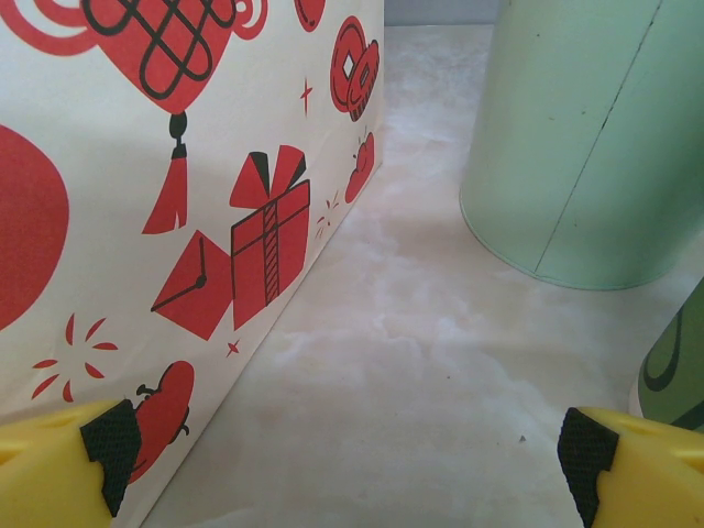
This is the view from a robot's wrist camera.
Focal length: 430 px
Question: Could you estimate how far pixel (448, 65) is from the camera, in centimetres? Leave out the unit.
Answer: 31.5

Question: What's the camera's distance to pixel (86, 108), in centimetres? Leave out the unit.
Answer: 7.9

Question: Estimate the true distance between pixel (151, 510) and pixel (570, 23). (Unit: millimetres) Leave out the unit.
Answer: 197

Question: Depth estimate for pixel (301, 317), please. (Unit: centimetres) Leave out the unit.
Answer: 18.5

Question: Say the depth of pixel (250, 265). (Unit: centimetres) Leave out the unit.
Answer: 14.8

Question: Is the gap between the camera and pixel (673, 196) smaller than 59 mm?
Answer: no

